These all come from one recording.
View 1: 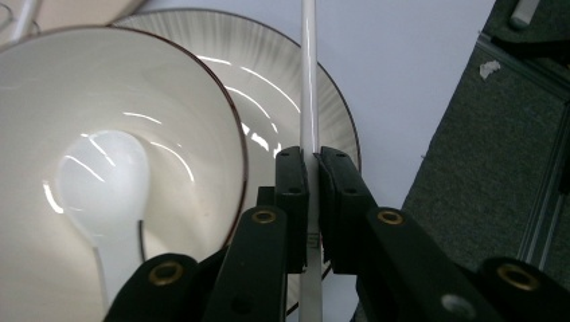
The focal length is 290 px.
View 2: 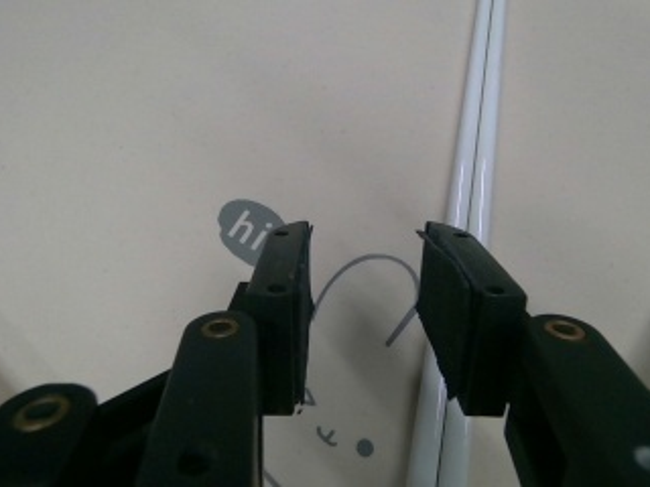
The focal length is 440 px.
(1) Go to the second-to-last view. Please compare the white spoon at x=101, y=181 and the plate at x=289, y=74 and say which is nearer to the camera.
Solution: white spoon
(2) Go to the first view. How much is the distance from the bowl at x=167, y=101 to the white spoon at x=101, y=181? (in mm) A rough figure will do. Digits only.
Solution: 53
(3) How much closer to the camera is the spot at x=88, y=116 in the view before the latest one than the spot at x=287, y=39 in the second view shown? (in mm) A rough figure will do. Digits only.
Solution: 26
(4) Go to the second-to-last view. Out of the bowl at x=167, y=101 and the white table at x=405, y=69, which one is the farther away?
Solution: white table
